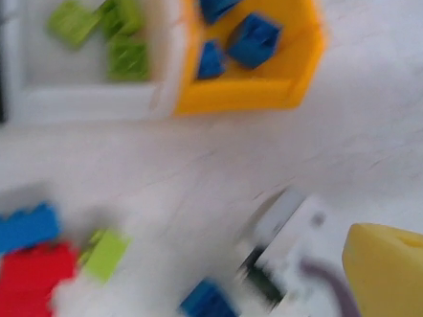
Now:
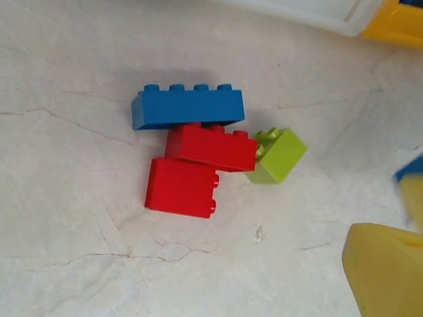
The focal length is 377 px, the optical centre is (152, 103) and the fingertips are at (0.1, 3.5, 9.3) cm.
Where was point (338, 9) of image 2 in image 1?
[139, 102]
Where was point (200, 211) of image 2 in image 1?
out of view
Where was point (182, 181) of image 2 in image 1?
[13, 305]
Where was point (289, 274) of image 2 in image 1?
out of view
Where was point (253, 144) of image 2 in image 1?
[72, 255]
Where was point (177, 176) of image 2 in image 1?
[6, 301]
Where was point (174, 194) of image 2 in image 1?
out of view
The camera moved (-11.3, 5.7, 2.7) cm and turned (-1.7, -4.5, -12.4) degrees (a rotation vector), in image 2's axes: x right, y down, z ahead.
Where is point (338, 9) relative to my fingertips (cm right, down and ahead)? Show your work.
Same point in image 1: (139, 102)
Lens distortion: small
Corrected for the turn = (139, 102) rotated by (1.7, 4.5, 12.4) degrees = (170, 91)
Shift in x = 170 - 338 = -168 px
Pixels from centre = 170 - 152 = 18 px
Depth = (focal length · move right - pixels from centre · move ahead) / shift = (377 · (-11.3) - 18 · 2.7) / (-168) = (-4260.1 - 48.6) / (-168) = -4308.7 / (-168) = 25.6 cm
Right of the camera ≈ 12.8 cm
Down from the camera ≈ -6.5 cm
From the fingertips = (right, down, depth) - fingertips = (12.8, -6.5, 25.6) - (0.1, 3.5, 9.3) = (12.7, -10.0, 16.3) cm
Between the fingers? no
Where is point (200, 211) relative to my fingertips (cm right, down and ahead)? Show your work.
Same point in image 1: out of view, so can't triangulate
Depth ≈ 22.6 cm
Right of the camera = (x - centre x) · depth / focal length = (200 - 152) · 22.6 / 377 = 2.9 cm
Down from the camera = (y - centre y) · depth / focal length = (211 - 103) · 22.6 / 377 = 6.5 cm
From the fingertips = (right, down, depth) - fingertips = (2.9, 6.5, 22.6) - (0.1, 3.5, 9.3) = (2.8, 3.0, 13.3) cm
Between the fingers? no
